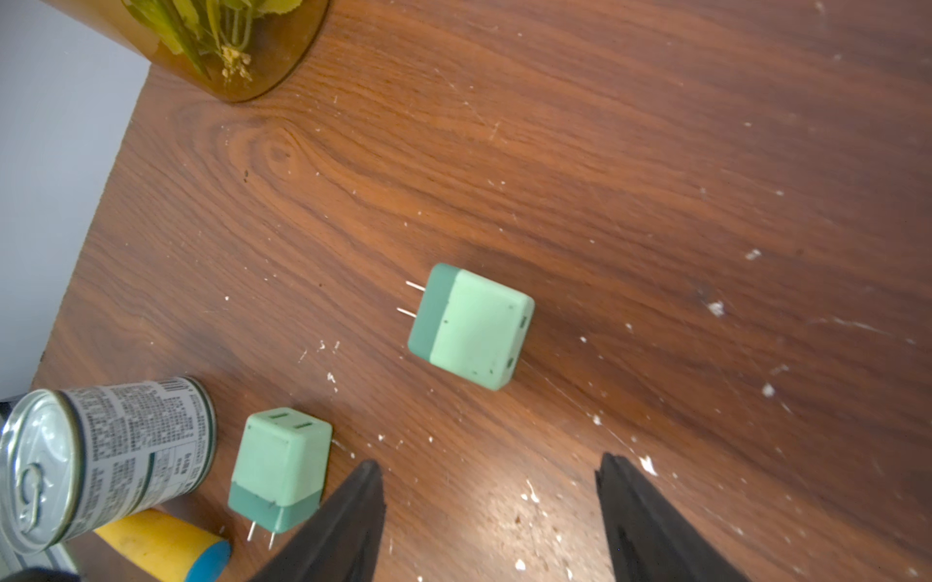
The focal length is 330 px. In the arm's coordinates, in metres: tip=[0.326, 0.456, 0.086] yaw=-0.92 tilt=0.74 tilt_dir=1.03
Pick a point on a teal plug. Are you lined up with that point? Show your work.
Teal plug: at (276, 488)
Where the gripper would land, going straight down: (525, 435)
Gap right in the image ≈ -0.121 m
Gap up in the image ≈ -0.027 m
Image right, in the arm's axes = (cos(yaw), sin(yaw)) = (cos(-0.92), sin(-0.92)) = (0.606, -0.796)
Image up, in the arm's axes = (-sin(yaw), cos(yaw)) = (0.796, 0.606)
Move = gap right × image right + gap up × image up = -0.121 × (0.606, -0.796) + (-0.027) × (0.796, 0.606) = (-0.095, 0.080) m
Goal = tip + move = (0.326, 0.456) + (-0.095, 0.080) = (0.231, 0.536) m
Distance to move = √((-0.095)² + 0.080²) = 0.124 m
Lined up (within 0.02 m)? 0.124 ≥ 0.02, so no
